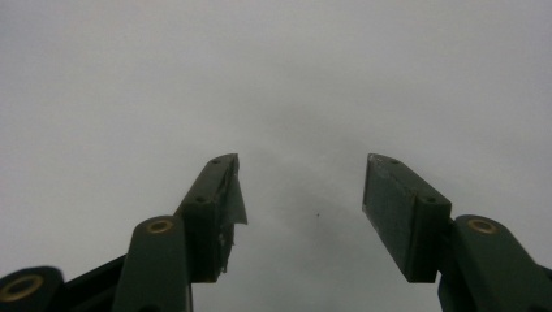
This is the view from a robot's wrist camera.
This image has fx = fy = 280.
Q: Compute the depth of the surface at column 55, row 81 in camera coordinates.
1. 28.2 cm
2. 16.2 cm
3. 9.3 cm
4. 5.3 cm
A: 2
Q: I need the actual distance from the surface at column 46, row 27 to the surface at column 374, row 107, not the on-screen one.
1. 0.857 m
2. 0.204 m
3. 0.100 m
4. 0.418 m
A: 2
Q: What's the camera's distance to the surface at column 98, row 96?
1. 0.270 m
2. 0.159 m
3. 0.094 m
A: 2
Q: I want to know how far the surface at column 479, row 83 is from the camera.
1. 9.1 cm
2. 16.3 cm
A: 2
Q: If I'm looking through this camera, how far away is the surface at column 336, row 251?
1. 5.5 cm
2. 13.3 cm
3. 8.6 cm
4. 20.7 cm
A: 2
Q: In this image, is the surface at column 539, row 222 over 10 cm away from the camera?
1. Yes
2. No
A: 1
